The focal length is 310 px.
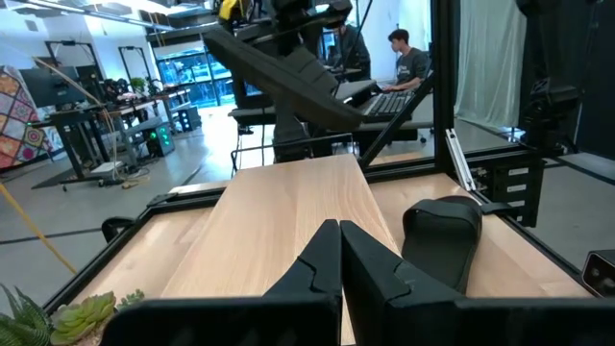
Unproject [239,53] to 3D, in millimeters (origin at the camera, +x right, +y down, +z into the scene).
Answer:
(-101, -176, 444)

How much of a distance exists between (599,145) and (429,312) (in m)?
3.439

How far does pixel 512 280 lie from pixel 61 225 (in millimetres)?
3634

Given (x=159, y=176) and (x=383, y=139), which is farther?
(x=159, y=176)

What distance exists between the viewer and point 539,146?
752mm

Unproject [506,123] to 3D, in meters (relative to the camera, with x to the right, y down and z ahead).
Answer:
(2.296, -0.620, 3.608)

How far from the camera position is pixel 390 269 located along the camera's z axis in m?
0.069

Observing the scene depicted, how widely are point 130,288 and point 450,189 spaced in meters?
0.648

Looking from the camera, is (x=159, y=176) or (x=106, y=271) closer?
(x=106, y=271)

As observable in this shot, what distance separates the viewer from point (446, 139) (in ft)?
2.372

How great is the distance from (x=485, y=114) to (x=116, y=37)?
552.6 cm

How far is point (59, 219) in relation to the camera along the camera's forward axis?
3.062m

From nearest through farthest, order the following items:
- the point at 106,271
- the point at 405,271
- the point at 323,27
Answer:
the point at 405,271
the point at 323,27
the point at 106,271

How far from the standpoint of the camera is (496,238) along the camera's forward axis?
49.4cm

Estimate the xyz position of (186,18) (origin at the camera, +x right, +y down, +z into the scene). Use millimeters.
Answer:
(-1936, -2474, 4842)

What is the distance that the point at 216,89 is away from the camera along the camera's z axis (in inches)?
199.06

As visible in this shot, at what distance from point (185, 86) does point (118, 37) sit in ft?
4.191

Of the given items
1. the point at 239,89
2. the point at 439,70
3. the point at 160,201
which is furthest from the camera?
the point at 239,89

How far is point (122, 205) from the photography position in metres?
3.187

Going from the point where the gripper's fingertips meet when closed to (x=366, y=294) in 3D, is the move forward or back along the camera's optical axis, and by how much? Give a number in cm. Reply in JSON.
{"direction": "back", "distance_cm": 3.7}

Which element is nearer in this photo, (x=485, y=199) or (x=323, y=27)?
(x=323, y=27)

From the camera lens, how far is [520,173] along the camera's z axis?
762 mm

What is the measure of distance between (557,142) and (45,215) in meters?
4.160

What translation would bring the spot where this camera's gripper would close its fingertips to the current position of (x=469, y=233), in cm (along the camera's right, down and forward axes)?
(22.1, 6.3, 34.0)

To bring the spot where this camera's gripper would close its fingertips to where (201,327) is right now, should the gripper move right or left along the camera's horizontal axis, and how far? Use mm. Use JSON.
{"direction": "left", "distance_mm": 23}

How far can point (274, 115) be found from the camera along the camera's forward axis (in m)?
1.234

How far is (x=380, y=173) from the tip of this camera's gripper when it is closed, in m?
0.681
